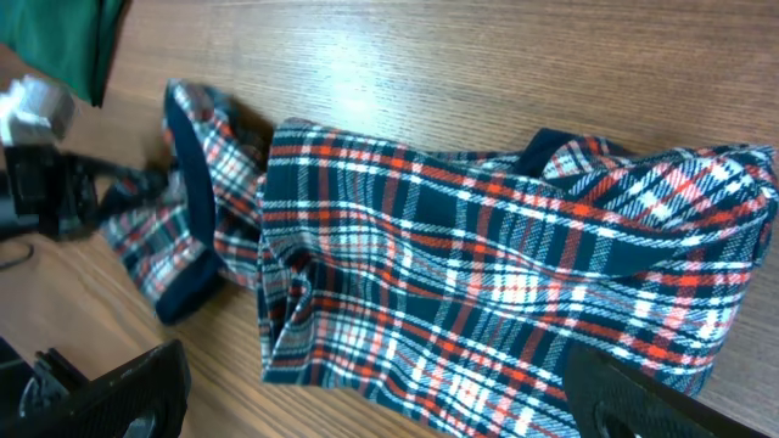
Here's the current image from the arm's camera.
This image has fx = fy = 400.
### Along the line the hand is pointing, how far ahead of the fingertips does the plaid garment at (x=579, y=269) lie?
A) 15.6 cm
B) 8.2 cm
B

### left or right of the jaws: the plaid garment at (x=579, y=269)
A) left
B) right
B

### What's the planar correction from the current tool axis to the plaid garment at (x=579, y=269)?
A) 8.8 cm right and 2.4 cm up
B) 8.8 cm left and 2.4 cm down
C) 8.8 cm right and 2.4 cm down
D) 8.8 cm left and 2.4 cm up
C

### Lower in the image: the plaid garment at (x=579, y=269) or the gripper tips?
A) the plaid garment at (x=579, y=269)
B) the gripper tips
B

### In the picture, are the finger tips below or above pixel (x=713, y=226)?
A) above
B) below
B

